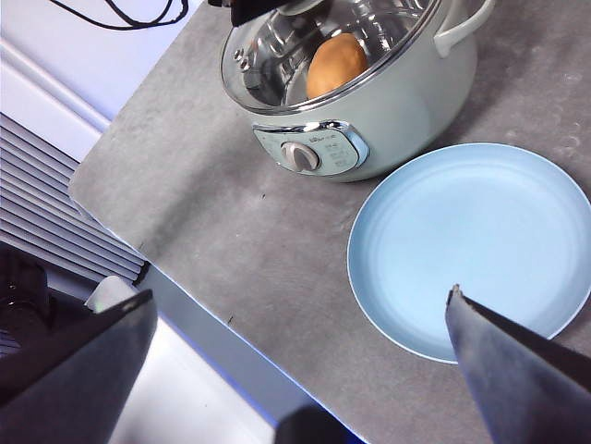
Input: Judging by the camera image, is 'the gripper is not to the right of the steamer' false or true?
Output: True
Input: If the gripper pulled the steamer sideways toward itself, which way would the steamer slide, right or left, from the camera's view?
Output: Left
